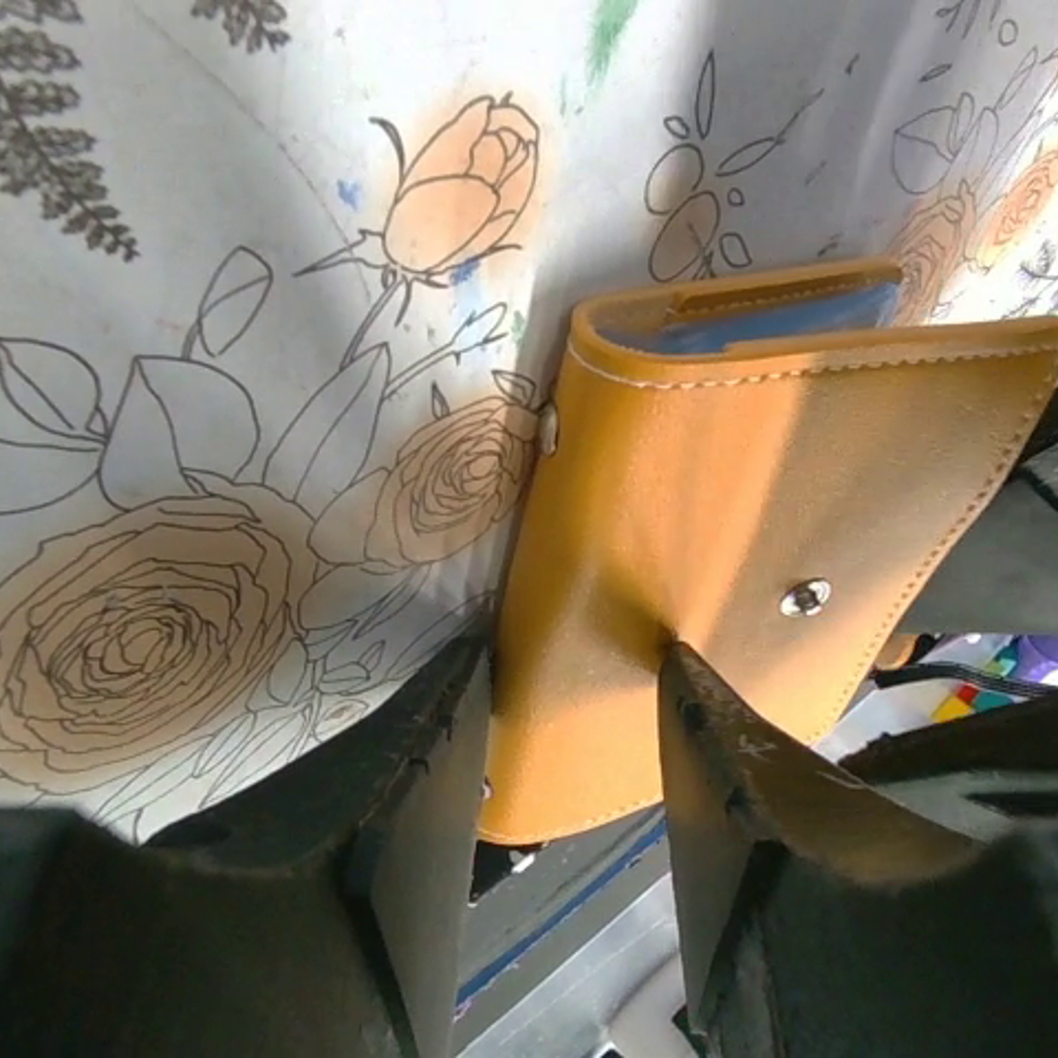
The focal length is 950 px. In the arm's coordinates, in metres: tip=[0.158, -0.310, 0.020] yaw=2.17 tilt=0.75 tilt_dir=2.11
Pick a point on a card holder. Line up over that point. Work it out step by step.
Card holder: pixel (772, 463)
Spot straight below the gripper: (566, 658)
Offset right in the image ~ 0.027 m
Offset up in the image ~ 0.035 m
Image right, in the arm's axes = (cos(yaw), sin(yaw)) = (cos(2.17), sin(2.17)) = (-0.564, 0.826)
Image up, in the arm's axes = (-sin(yaw), cos(yaw)) = (-0.826, -0.564)
Move = offset right * image right + offset up * image up = 0.027 * (-0.564, 0.826) + 0.035 * (-0.826, -0.564) = (-0.044, 0.003) m
New position = tip + move = (0.158, -0.310) + (-0.044, 0.003) = (0.114, -0.307) m
Length of the move = sqrt((-0.044)**2 + 0.003**2) = 0.044 m
Lined up before the move (within 0.02 m)? 0.044 >= 0.02, so no
